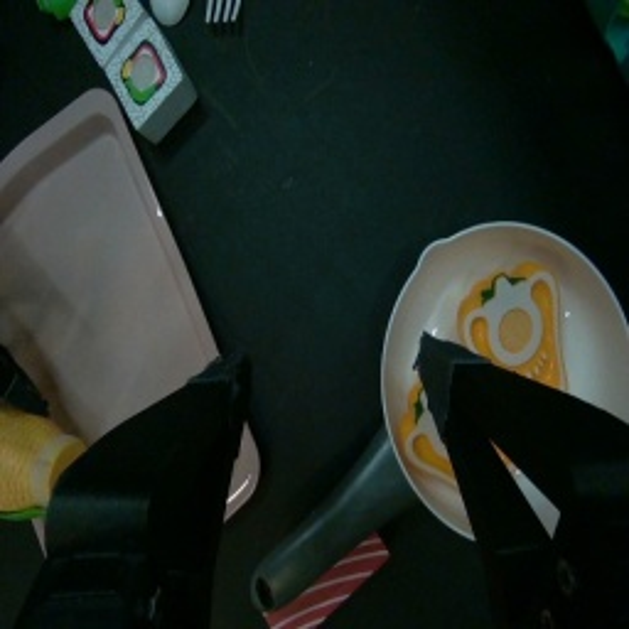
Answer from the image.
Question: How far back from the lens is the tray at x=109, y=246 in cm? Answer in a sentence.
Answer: The camera is 25.2 centimetres from the tray at x=109, y=246.

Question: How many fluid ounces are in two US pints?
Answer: Two US pints equal 32 US fluid ounces.

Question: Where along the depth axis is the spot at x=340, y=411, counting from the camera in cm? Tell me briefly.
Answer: Depth: 22.2 centimetres.

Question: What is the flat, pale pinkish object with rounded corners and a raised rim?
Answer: It is a tray.

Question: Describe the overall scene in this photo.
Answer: A dark tabletop is seen from above, with the black fingers of a gripper reaching in from the bottom. A pale tray lies on the left and a light-coloured pan holding orange and white toy-like pieces sits on the right. Small boxes with colourful pictures and the tines of a fork are near the top.

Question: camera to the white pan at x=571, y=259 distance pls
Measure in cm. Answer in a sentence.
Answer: It's roughly 18.6 centimetres from the lens.

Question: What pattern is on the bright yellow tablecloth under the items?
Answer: The surface is black, not bright yellow.

